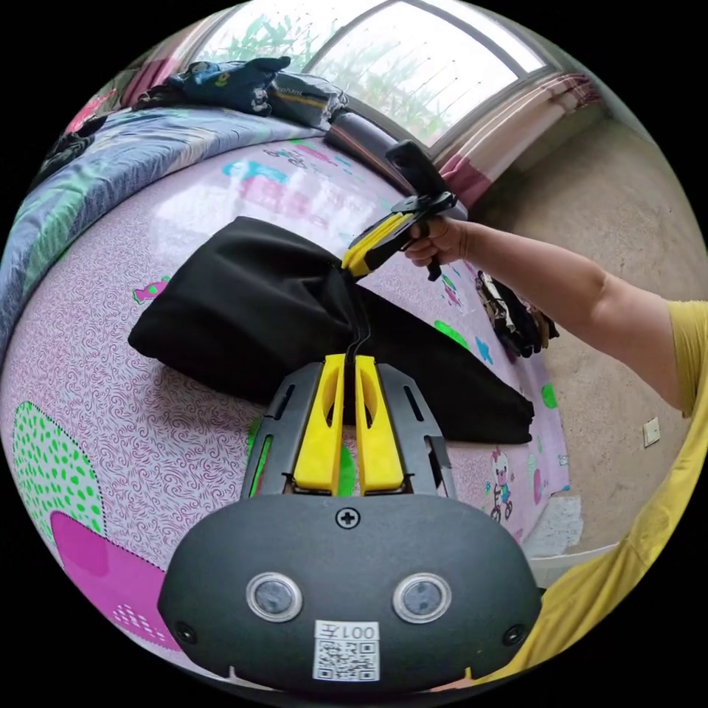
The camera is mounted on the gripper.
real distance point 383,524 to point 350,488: 140 millimetres.
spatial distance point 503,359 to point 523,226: 1240 millimetres.
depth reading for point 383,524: 44 millimetres.
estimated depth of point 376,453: 70 millimetres.
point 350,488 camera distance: 163 millimetres.
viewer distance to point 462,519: 43 millimetres.
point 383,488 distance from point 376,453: 13 millimetres.
